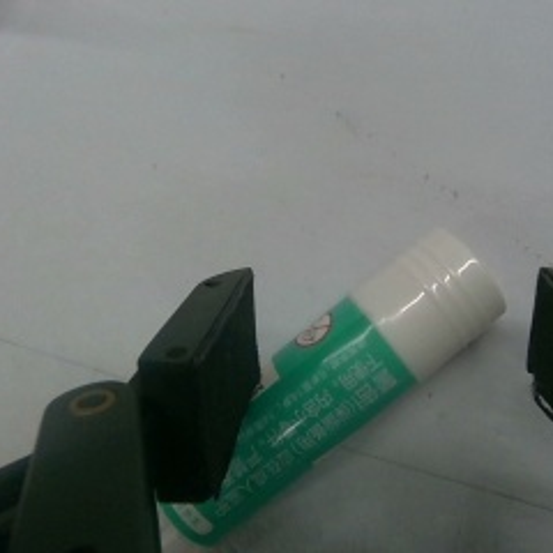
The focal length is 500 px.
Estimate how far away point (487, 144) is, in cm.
13.7
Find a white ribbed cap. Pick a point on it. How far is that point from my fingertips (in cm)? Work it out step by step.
Where the fingertips would meet: pixel (388, 305), depth: about 11.2 cm
White ribbed cap: pixel (429, 300), depth: about 10.4 cm
Ahead = object depth - fingertip depth = 10.4 - 11.2 = -0.8 cm
Right of the fingertips: about 0.8 cm
Down from the fingertips: about -0.1 cm
Total distance = sqrt(ahead^2 + right^2 + down^2) = sqrt((-0.8)^2 + 0.8^2 + (-0.1)^2) = 1.1 cm
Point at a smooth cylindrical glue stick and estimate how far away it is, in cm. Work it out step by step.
Position in the image: (388, 335)
Edges: (286, 343), (355, 430)
Span in pixels = sqrt((355 - 286)^2 + (430 - 343)^2) = 111 px
Actual span: about 2.4 cm
Depth = focal length * actual span / span in pixels = 500 * 2.4 / 111 = 10.8 cm
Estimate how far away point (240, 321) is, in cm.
8.6
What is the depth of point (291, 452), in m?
0.10
